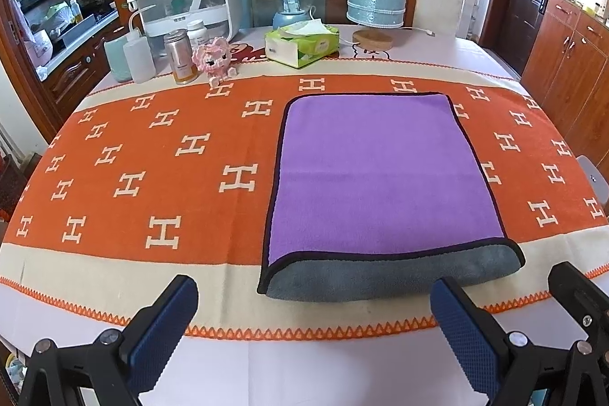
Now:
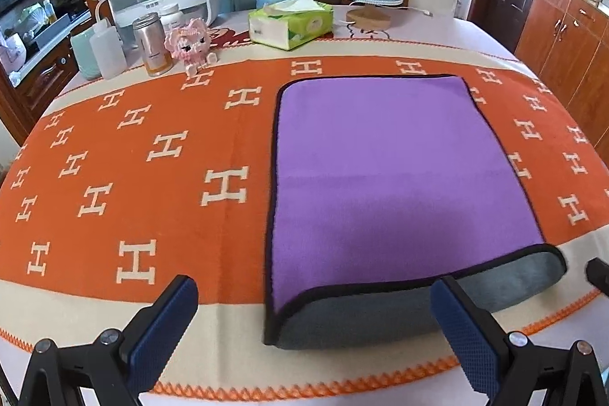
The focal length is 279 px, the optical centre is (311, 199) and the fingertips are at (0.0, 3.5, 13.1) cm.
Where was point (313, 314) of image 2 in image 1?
[296, 269]
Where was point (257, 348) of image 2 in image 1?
[253, 297]
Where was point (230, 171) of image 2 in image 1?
[243, 167]
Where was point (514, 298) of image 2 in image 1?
[468, 279]
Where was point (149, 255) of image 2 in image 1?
[174, 227]
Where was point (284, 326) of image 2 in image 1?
[272, 279]
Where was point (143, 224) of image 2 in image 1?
[171, 204]
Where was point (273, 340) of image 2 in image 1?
[263, 290]
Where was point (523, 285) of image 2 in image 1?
[477, 269]
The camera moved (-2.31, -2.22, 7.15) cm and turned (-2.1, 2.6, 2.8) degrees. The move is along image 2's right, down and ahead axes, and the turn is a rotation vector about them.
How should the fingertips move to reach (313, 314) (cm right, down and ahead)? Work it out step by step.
Same point in image 1: (296, 269)
Lens distortion: too large to triangulate
Depth ≈ 18.0 cm
Right of the camera ≈ 0.2 cm
Down from the camera ≈ 7.9 cm
From the fingertips = (right, down, depth) − fingertips = (0.2, 7.9, 18.0) − (0.0, 3.5, 13.1) = (0.2, 4.4, 4.9) cm
Between the fingers? no
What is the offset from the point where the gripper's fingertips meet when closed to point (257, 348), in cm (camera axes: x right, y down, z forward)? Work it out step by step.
Same point in image 1: (253, 297)
Lens distortion: too large to triangulate
Depth ≈ 18.6 cm
Right of the camera ≈ -4.0 cm
Down from the camera ≈ 11.3 cm
From the fingertips = (right, down, depth) − fingertips = (-4.0, 11.3, 18.6) − (0.0, 3.5, 13.1) = (-4.0, 7.8, 5.5) cm
Between the fingers? no
